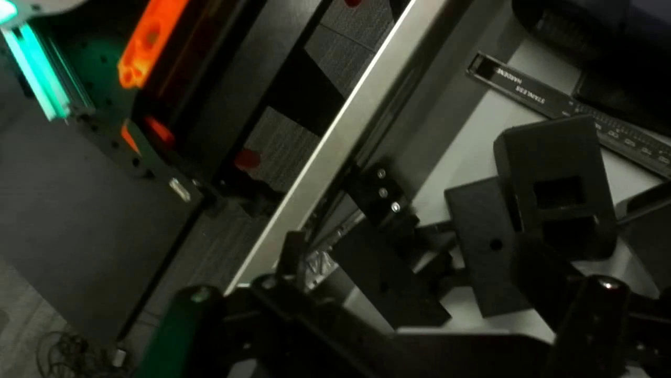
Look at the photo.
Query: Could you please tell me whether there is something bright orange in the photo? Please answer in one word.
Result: Yes
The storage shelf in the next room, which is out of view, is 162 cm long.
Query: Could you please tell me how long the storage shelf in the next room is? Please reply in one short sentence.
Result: The storage shelf is 162 cm long.
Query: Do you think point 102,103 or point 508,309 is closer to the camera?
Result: Point 508,309
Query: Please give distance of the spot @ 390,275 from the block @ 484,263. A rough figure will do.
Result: 54 mm
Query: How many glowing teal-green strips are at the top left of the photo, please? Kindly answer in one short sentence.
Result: There is one glowing teal-green strip.
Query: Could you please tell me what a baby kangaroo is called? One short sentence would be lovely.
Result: A baby kangaroo is called a joey.
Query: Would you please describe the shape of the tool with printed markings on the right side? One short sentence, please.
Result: It is long, straight and narrow.
